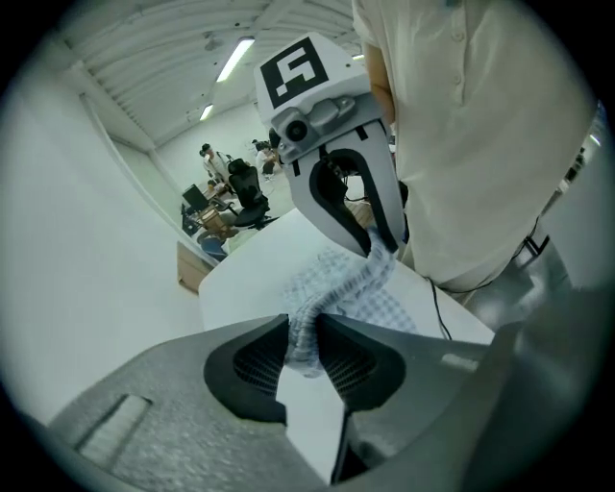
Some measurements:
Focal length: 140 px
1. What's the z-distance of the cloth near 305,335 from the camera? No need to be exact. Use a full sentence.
The distance between the lens and the cloth near 305,335 is 10 cm.
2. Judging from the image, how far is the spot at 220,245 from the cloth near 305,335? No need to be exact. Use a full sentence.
The distance from the spot at 220,245 to the cloth near 305,335 is 165 cm.
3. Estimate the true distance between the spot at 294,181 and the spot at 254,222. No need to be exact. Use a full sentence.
Measured in 3D, the distance from the spot at 294,181 to the spot at 254,222 is 198 cm.
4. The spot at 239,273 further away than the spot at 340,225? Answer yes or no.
yes
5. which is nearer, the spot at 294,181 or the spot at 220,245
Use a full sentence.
In this photo, of the spot at 294,181 and the spot at 220,245, the one closer to the camera is the spot at 294,181.
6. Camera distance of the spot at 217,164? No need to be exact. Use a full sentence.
Along the camera's viewing axis, the spot at 217,164 is 349 cm out.
